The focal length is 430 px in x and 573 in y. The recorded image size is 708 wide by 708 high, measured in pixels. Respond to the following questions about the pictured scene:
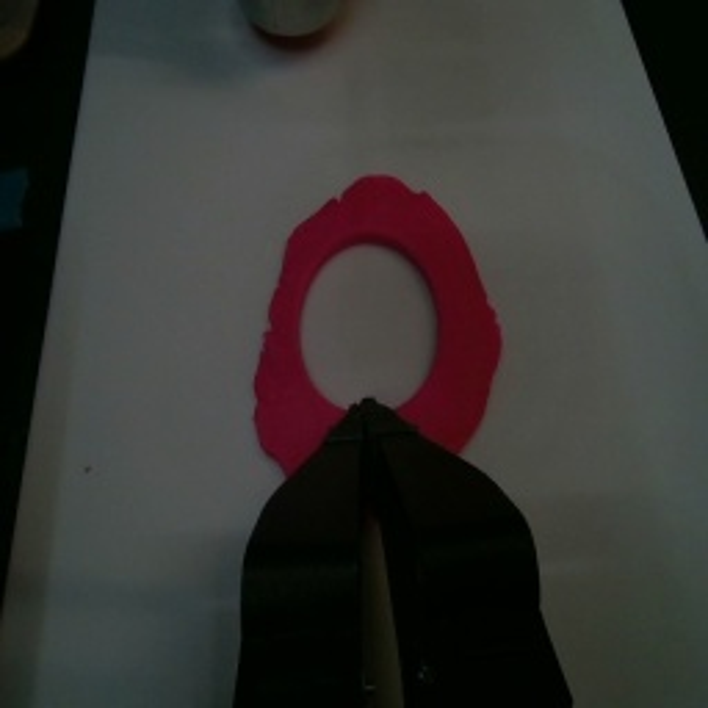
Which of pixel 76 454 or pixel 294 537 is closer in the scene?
pixel 294 537

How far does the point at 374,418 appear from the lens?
125mm

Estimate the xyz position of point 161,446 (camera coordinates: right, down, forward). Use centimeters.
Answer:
(-6.3, 2.3, 14.1)

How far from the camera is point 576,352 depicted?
0.495 ft

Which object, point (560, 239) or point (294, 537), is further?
point (560, 239)

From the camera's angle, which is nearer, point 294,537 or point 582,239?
point 294,537

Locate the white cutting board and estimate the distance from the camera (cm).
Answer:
(167, 277), 15.8 cm

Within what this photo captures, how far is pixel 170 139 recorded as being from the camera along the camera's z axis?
0.576 ft

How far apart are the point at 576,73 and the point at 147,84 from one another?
0.610 feet

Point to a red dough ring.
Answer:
[374, 305]

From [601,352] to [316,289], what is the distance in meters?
0.102

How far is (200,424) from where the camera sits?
143 mm

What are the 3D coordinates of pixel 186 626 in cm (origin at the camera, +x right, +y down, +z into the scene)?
(-5.0, 6.0, 12.6)

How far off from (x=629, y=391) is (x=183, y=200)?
0.561ft

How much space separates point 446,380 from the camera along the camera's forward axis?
0.146 m

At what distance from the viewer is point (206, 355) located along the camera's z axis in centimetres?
14.9

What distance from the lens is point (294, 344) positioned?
5.91 inches

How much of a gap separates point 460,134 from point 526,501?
11.1cm

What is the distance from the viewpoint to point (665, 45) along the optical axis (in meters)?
0.193
